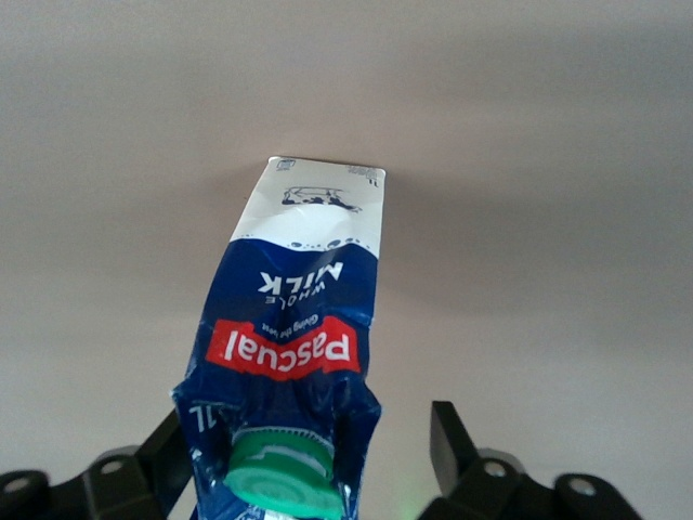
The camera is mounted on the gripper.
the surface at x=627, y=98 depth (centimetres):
23.6
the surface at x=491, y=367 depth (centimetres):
35.9
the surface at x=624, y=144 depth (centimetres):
25.0
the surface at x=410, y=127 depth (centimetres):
25.1
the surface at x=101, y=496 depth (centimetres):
9.7
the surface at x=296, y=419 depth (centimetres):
11.9
